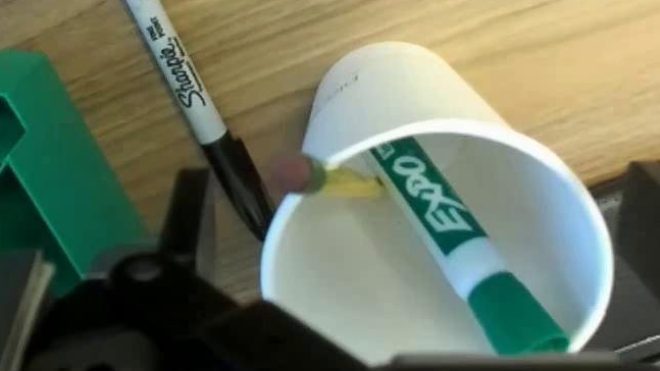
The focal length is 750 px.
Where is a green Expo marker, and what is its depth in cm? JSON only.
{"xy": [519, 327], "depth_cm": 20.1}
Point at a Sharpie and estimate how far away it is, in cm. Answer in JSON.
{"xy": [220, 144], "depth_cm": 29.5}
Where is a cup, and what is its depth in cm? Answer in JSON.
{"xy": [352, 276], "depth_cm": 23.3}
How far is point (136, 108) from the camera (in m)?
0.30
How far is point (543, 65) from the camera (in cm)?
28.9
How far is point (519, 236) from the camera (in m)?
0.23
